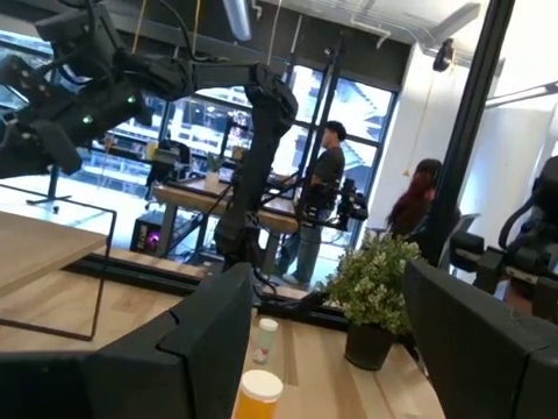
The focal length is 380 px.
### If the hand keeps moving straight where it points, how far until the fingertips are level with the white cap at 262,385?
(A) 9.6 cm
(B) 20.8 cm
(B)

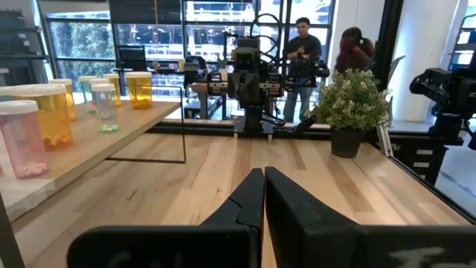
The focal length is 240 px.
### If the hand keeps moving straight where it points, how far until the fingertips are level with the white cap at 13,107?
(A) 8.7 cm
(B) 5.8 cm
(A)

